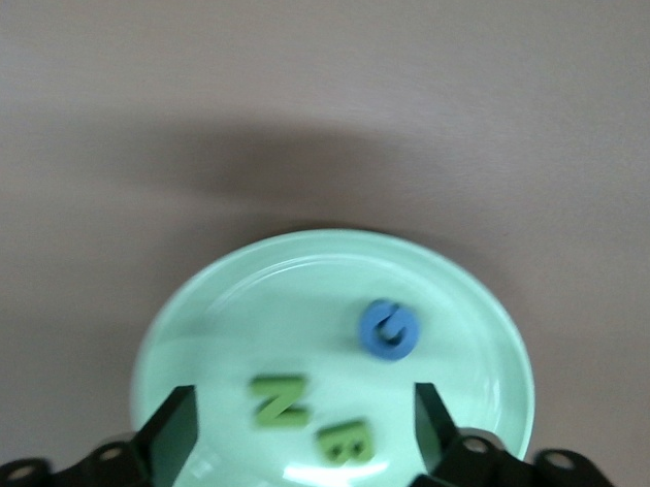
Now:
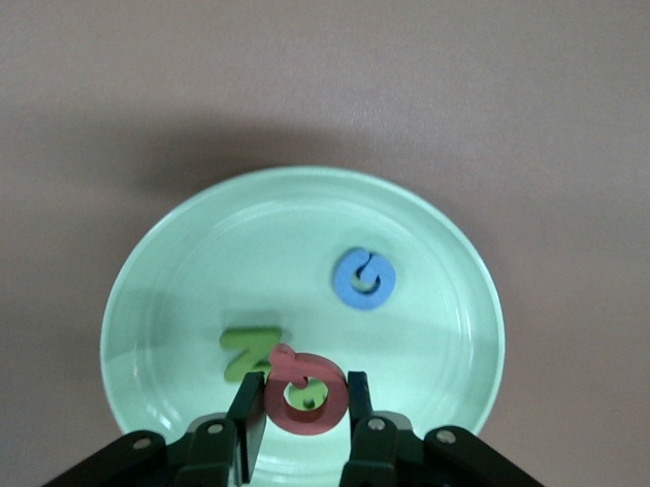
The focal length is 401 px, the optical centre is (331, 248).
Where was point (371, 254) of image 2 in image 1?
[396, 306]
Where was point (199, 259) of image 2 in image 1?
[228, 312]
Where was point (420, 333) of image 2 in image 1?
[446, 382]
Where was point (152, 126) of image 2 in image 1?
[182, 188]
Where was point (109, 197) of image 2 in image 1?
[144, 254]
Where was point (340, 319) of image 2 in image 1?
[366, 367]
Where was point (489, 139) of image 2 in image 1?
[515, 191]
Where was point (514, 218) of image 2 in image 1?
[542, 267]
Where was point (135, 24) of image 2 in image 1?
[166, 95]
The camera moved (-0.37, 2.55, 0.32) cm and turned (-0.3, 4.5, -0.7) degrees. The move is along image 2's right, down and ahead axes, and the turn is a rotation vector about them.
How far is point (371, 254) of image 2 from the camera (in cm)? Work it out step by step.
Match in image 1: (396, 306)
Lens distortion: small
Corrected for the turn = (396, 306) rotated by (0.3, -4.5, 0.7) degrees = (363, 304)
Parallax in y = 304 − 254 = 50 px
Pixels from centre = 304 − 248 = 56 px
Depth = (focal length × move down − pixels from centre × move ahead) / parallax = (401 × 2.55 − 56 × 0.32) / 50 = (1022.55 − 17.92) / 50 = 1004.63 / 50 = 20.1 cm
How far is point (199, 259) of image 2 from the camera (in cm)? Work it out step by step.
Match in image 1: (228, 312)
Lens distortion: small
Corrected for the turn = (228, 312) rotated by (0.3, -4.5, 0.7) degrees = (193, 310)
Parallax in y = 310 − 259 = 51 px
Pixels from centre = 310 − 248 = 62 px
Depth = (focal length × move down − pixels from centre × move ahead) / parallax = (401 × 2.55 − 62 × 0.32) / 51 = (1022.55 − 19.84) / 51 = 1002.71 / 51 = 19.7 cm
